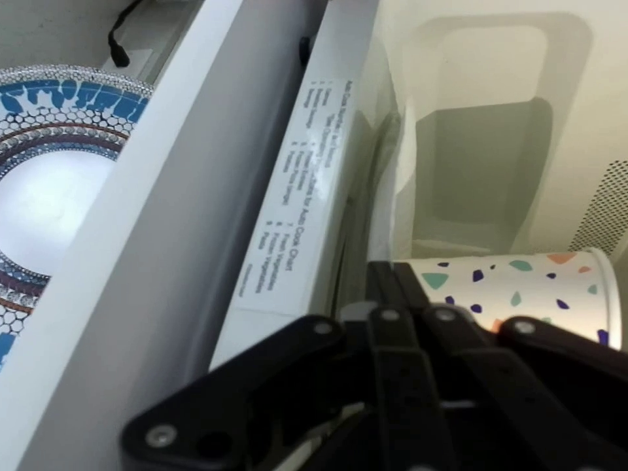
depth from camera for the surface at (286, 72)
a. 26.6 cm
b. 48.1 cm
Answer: a
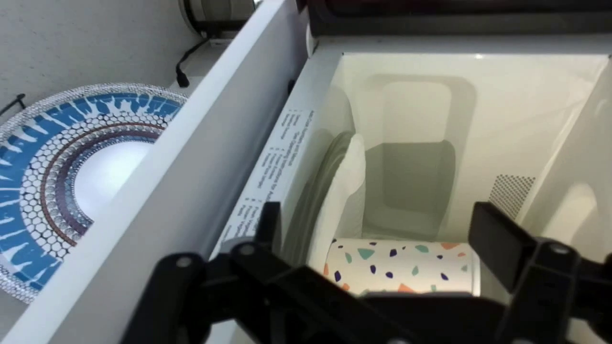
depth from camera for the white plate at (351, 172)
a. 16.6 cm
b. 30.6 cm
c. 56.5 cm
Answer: b
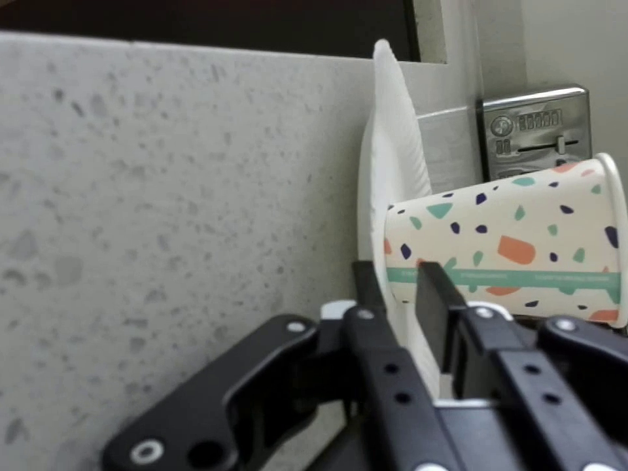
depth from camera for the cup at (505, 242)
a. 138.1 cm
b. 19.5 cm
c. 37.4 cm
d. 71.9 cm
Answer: b
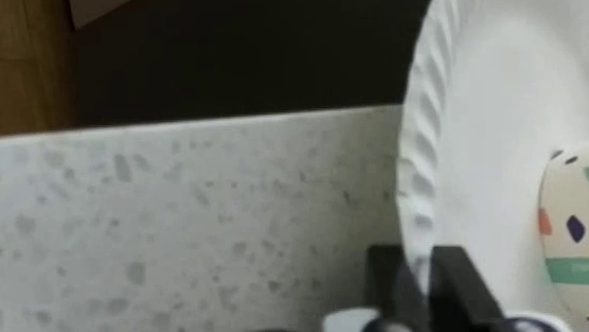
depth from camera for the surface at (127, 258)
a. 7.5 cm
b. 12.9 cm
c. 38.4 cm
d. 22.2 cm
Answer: b
